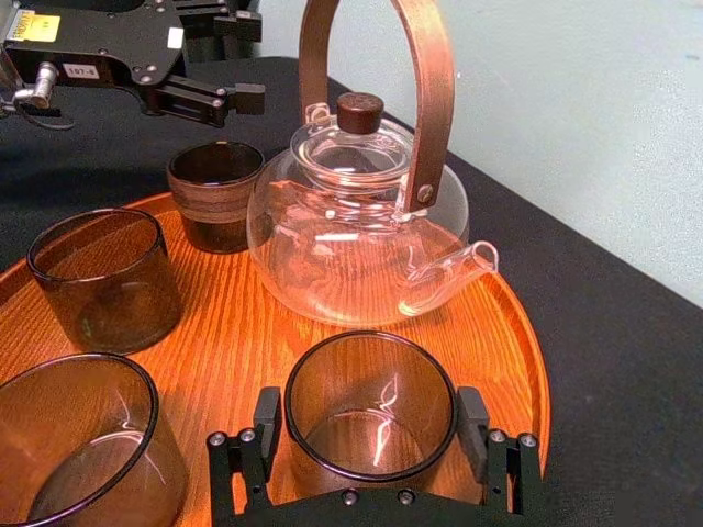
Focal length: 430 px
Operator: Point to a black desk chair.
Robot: I don't see the black desk chair anywhere in the frame.
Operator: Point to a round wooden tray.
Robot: <224, 336>
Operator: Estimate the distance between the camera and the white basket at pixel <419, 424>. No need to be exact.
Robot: The camera can't see the white basket from here.
